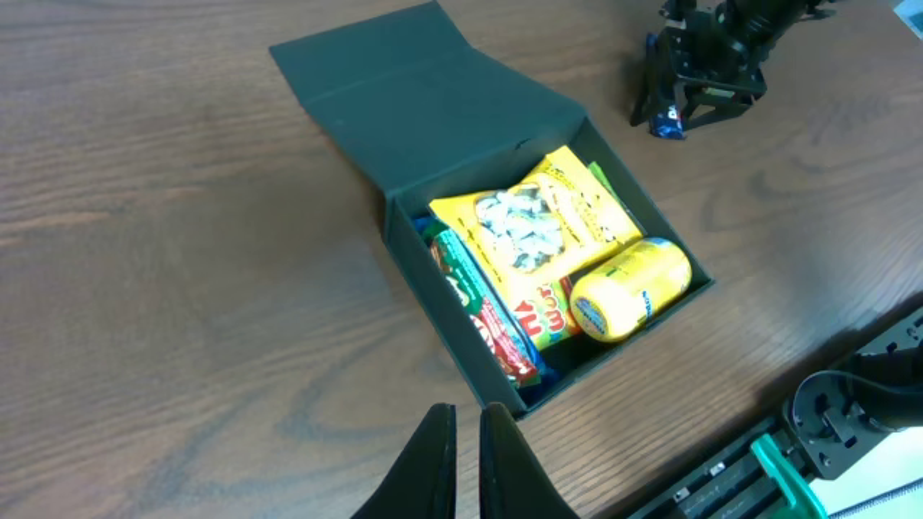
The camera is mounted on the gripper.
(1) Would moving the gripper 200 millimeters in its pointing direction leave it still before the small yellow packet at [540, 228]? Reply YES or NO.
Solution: YES.
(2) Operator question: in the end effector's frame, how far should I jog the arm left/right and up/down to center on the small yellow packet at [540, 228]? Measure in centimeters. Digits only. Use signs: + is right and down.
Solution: [6.3, 7.8]
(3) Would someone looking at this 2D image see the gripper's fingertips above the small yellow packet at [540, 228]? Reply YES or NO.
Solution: NO.
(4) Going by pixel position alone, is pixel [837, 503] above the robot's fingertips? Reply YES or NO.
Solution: NO.
